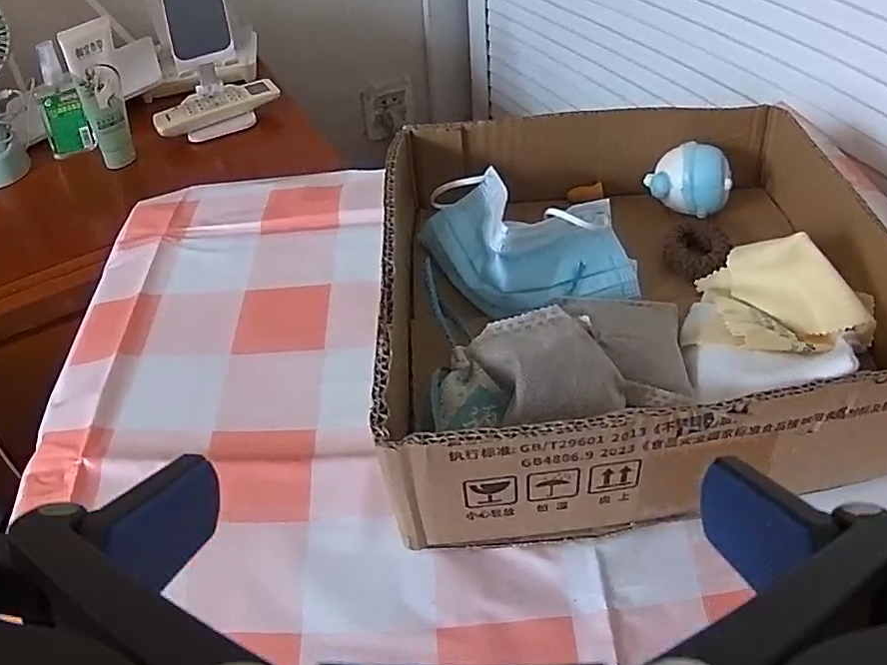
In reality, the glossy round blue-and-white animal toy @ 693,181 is 5 cm wide.
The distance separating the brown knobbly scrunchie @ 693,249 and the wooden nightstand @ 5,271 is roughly 57 cm.
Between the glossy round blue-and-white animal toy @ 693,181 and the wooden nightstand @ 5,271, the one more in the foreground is the glossy round blue-and-white animal toy.
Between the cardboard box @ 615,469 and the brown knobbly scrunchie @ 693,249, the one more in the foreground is the cardboard box.
